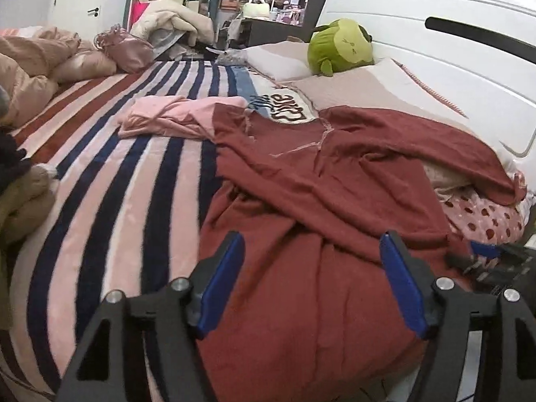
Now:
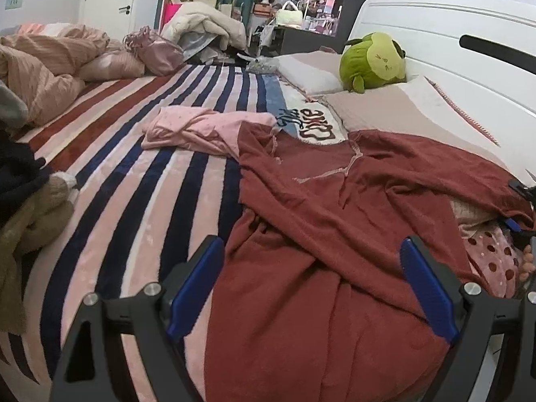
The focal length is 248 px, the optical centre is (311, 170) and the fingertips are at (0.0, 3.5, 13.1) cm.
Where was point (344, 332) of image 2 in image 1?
[332, 291]
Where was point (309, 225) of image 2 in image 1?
[287, 191]
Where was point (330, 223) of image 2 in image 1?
[307, 189]
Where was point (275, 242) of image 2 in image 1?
[255, 209]
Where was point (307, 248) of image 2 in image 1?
[287, 212]
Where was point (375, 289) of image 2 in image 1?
[357, 248]
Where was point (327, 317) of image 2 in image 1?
[313, 277]
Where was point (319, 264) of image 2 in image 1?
[300, 227]
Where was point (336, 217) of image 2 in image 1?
[312, 183]
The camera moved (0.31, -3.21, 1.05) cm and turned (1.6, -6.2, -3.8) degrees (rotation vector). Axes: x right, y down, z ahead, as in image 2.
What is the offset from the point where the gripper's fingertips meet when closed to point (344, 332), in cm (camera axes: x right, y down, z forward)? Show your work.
Same point in image 1: (332, 291)
Lens distortion: too large to triangulate
Depth ≈ 19.7 cm
Right of the camera ≈ 3.1 cm
Down from the camera ≈ 15.4 cm
From the fingertips = (right, down, depth) - fingertips = (3.1, 15.4, 19.7) - (0.0, 3.5, 13.1) = (3.1, 11.9, 6.6) cm
Between the fingers? no
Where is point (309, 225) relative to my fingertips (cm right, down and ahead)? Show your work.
Same point in image 1: (287, 191)
Lens distortion: small
Without the rotation = (287, 191) rotated by (-1.6, 6.2, 3.8) degrees = (312, 197)
Disparity in y = 197 - 225 = -28 px
Pixels from centre = 197 - 170 = 27 px
Depth = (focal length * move down - pixels from centre * move ahead) / disparity = (248 * (-3.21) - 27 * 1.05) / (-28) = (-796.08 - 28.35) / (-28) = -824.43 / (-28) = 29.4 cm
Right of the camera = (x - centre x) * depth / focal length = (309 - 311) * 29.4 / 248 = -0.2 cm
Down from the camera = (y - centre y) * depth / focal length = (225 - 170) * 29.4 / 248 = 6.5 cm
From the fingertips = (right, down, depth) - fingertips = (-0.2, 6.5, 29.4) - (0.0, 3.5, 13.1) = (-0.2, 3.0, 16.3) cm
Between the fingers? no
